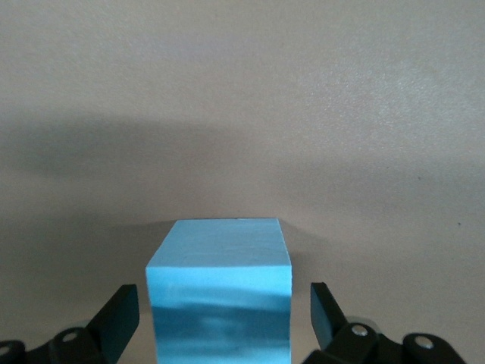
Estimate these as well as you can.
the blue block seen at [220, 299] fingertip range = 4.3 cm
